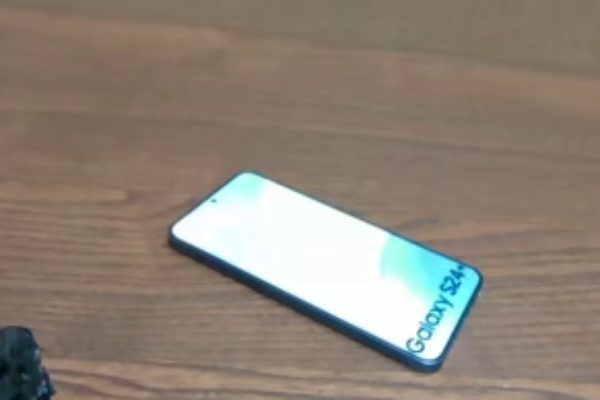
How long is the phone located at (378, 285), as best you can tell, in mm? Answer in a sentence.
Measured along its longest side, the phone located at (378, 285) is about 157 mm.

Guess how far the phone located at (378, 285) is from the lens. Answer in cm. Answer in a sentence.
Measured from the camera, the phone located at (378, 285) is 34.2 cm away.

